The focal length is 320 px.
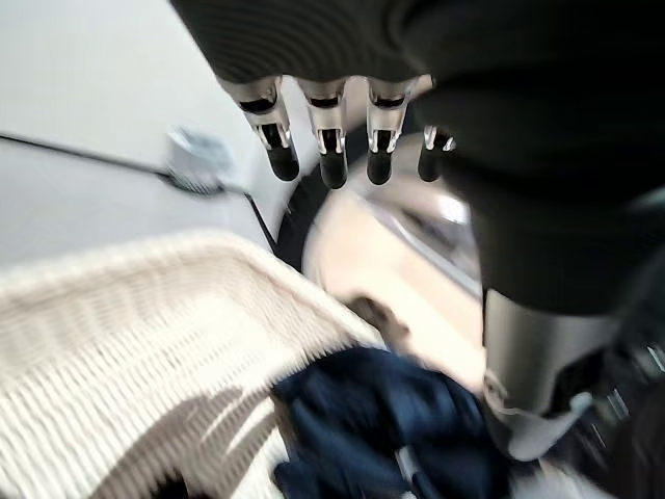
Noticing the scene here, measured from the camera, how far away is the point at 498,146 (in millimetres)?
53

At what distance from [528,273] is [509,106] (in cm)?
3.1

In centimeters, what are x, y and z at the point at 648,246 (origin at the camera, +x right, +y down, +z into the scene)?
(5.0, -0.3, 5.2)

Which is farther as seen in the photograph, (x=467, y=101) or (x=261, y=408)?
(x=261, y=408)

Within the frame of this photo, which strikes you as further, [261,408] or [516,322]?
[261,408]

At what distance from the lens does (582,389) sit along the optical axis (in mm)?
78

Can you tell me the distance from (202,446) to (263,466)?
43 millimetres

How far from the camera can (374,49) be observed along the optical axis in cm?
6.4

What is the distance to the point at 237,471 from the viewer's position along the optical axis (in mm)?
210

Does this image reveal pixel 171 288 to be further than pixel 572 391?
Yes

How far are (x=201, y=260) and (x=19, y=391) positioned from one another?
0.165 m

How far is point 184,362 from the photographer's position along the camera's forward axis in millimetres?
249

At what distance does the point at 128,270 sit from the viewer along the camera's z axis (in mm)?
274

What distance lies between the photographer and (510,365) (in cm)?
8.2

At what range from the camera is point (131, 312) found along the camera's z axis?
10.15 inches

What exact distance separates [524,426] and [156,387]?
8.90 inches

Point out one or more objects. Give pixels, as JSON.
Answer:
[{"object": "navy garment", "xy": [384, 416]}]

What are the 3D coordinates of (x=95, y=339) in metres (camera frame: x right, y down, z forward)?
(-0.171, 0.050, 0.228)
